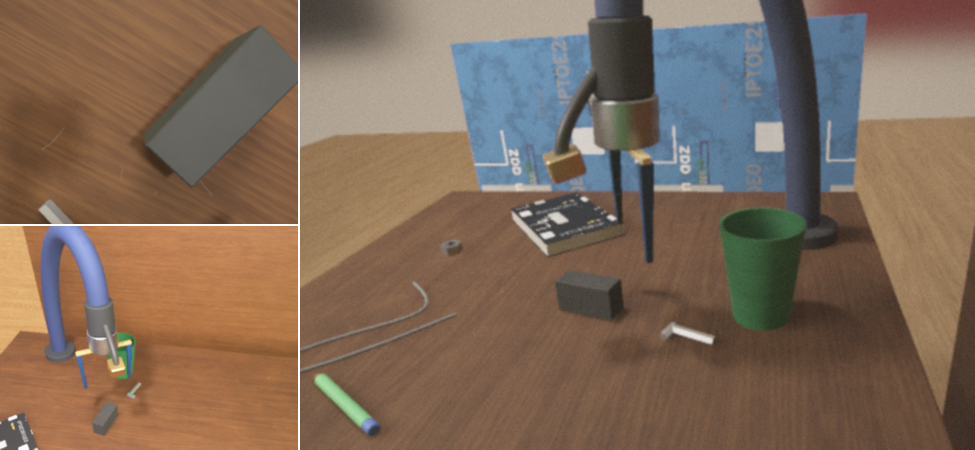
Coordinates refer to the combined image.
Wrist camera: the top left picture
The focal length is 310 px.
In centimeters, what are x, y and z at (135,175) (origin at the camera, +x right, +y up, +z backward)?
(-0.8, -3.6, -17.0)

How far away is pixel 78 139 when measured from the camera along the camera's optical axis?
0.168 metres

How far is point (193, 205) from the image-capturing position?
0.566 ft

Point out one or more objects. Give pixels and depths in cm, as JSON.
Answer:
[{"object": "box", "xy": [222, 104], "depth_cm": 13.1}]

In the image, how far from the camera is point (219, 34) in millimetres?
166

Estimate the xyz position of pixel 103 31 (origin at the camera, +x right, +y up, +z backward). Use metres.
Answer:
(-0.024, 0.041, -0.164)

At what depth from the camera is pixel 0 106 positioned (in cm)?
16.5

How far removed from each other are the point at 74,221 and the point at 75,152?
41mm

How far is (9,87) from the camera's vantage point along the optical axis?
0.165 meters

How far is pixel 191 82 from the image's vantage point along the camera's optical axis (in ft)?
0.548

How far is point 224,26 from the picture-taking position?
0.543 ft

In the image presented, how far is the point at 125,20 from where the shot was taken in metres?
0.164
